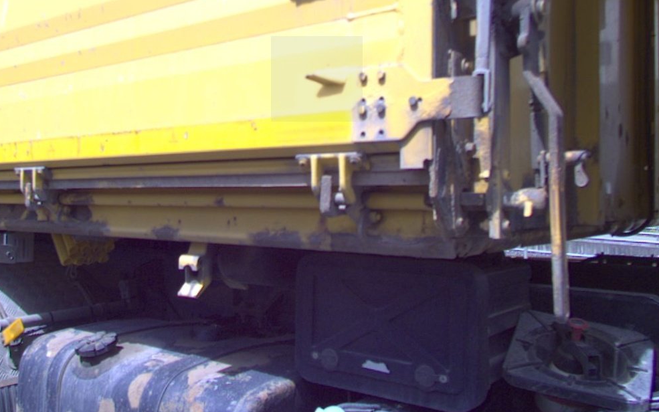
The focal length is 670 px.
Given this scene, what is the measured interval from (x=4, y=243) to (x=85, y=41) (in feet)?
3.66

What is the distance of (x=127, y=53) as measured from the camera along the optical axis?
1837mm

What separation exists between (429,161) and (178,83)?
874 millimetres

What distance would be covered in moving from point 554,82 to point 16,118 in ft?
5.01

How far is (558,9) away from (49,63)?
1.34 meters

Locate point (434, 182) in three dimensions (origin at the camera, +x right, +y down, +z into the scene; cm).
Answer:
(21, -5, 145)

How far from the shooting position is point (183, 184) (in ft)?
4.90

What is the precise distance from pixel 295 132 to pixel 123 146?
53cm

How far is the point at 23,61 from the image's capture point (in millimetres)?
1939

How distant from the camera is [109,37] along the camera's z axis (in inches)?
72.0

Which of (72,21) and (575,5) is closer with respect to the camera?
(575,5)

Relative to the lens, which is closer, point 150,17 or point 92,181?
point 92,181

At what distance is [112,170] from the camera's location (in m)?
1.49

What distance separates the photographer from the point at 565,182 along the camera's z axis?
130cm

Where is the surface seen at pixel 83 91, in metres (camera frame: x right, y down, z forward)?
(-0.70, -0.32, 1.82)

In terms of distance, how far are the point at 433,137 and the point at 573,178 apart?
1.12 ft

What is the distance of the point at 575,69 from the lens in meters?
1.32

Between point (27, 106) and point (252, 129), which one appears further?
point (27, 106)

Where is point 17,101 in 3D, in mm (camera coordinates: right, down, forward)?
(-965, -314, 1950)

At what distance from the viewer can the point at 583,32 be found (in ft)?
4.28

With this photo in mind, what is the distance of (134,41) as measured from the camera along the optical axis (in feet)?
4.98

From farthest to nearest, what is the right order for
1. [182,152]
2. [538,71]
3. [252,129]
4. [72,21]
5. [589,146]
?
[72,21]
[252,129]
[182,152]
[538,71]
[589,146]

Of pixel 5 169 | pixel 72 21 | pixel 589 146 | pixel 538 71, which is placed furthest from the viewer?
pixel 5 169
